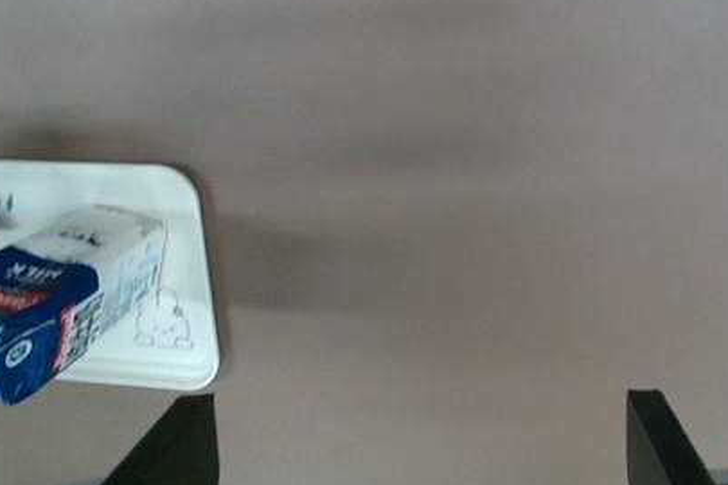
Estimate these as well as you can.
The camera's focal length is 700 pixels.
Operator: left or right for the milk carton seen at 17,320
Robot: left
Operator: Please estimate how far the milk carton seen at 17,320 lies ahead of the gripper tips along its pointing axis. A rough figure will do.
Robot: about 27cm
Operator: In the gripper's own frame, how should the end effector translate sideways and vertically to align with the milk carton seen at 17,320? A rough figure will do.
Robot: left 27cm / down 8cm
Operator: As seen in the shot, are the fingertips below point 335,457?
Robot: no
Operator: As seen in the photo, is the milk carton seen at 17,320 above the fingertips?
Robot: yes
